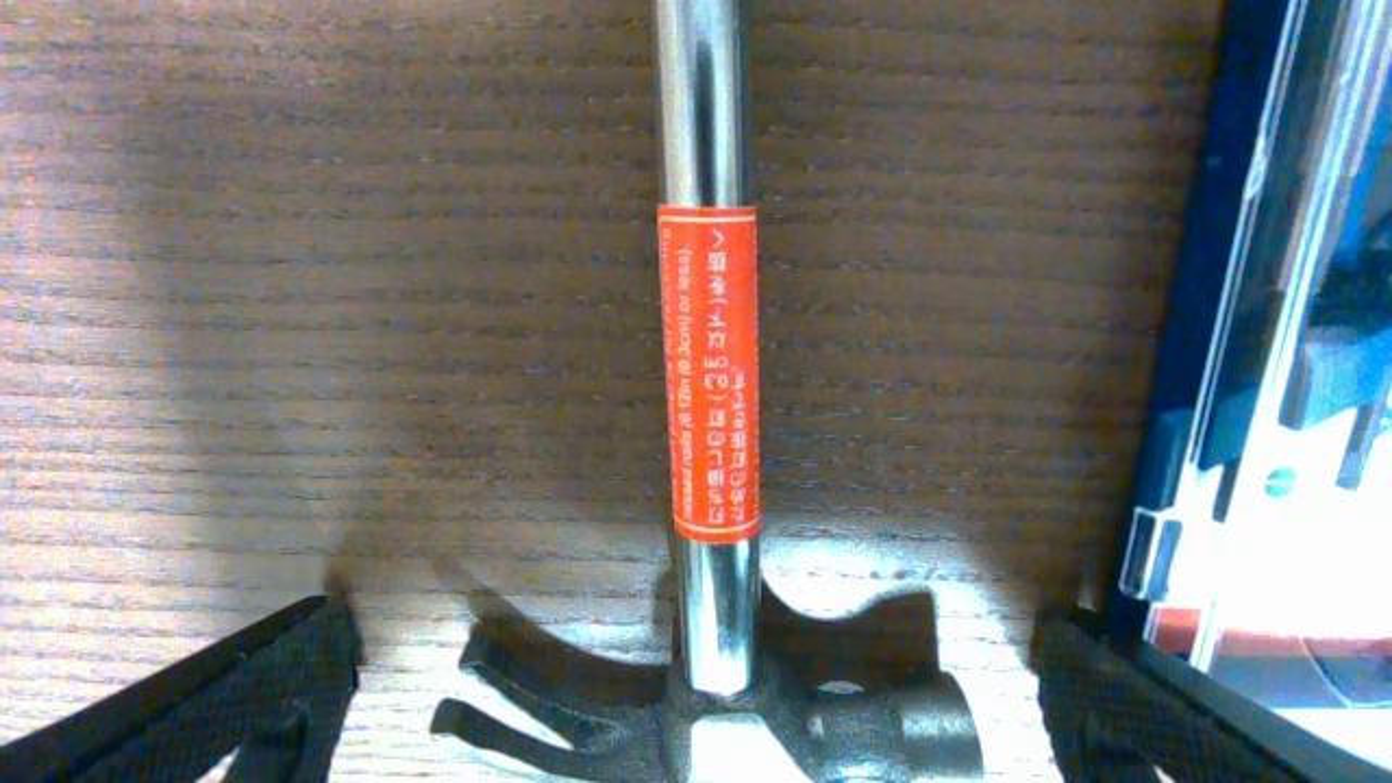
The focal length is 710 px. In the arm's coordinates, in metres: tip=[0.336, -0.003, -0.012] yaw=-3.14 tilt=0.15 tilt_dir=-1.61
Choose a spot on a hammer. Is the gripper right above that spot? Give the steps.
Hammer: pixel (736, 721)
Spot straight below the gripper: (694, 641)
Error right in the image ≈ 0.005 m
Error up in the image ≈ -0.001 m
Image right, in the arm's axes = (cos(yaw), sin(yaw)) = (cos(-3.14), sin(-3.14)) = (-1.000, -0.002)
Image up, in the arm's axes = (-sin(yaw), cos(yaw)) = (0.002, -1.000)
Move = error right × image right + error up × image up = 0.005 × (-1.000, -0.002) + (-0.001) × (0.002, -1.000) = (-0.005, 0.001) m
Goal = tip + move = (0.336, -0.003) + (-0.005, 0.001) = (0.331, -0.002) m
Length of the move = √((-0.005)² + 0.001²) = 0.005 m
Lined up (within 0.02 m)? 0.005 < 0.02, so yes
